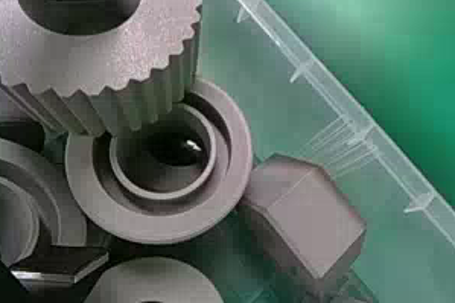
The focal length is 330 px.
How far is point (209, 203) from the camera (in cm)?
17.5
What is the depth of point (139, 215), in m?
0.166
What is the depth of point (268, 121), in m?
0.243
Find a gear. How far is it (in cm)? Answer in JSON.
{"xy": [98, 58], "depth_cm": 13.8}
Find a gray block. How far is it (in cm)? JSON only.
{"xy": [306, 223], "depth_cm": 19.7}
